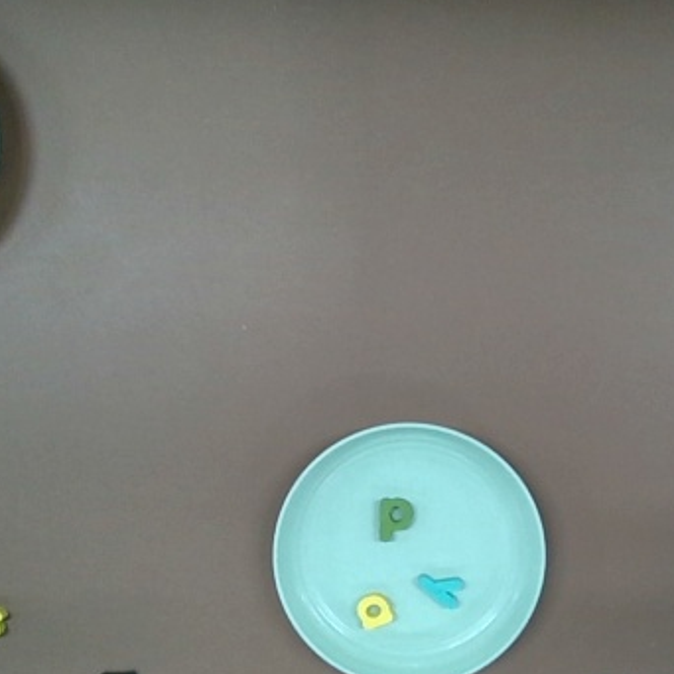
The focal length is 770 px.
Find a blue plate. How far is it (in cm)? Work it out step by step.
Location: (410, 533)
Edge pixels: (274, 556), (544, 556)
Apparent size = 544 - 274 = 270 px
Physical size ≈ 19.8 cm
Depth = focal length × physical size / apparent size = 770 × 19.8 / 270 = 56.5 cm
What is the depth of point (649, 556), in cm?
57.7
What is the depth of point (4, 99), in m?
0.558
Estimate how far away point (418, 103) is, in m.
0.552
